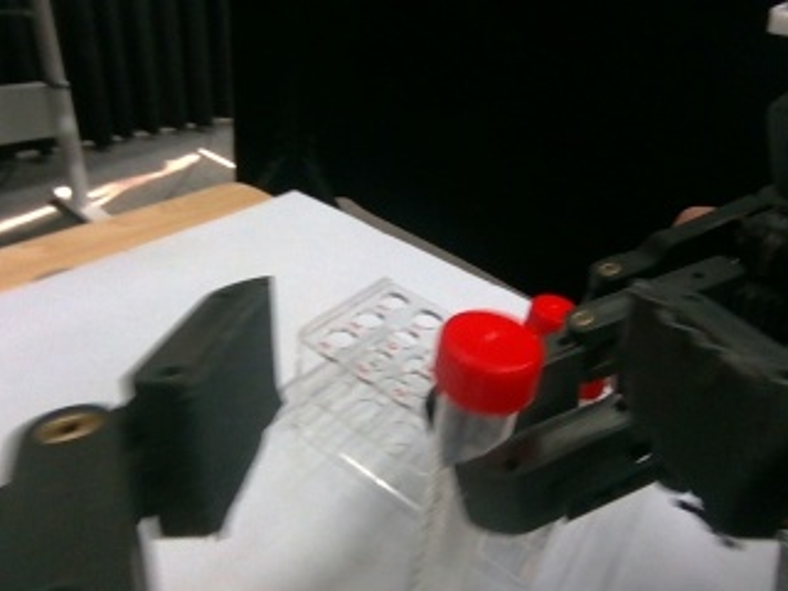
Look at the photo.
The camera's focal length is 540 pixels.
the red cap near column 491, row 350 width (real): 19 mm.
the red cap near column 491, row 350 depth from viewpoint: 104 mm.
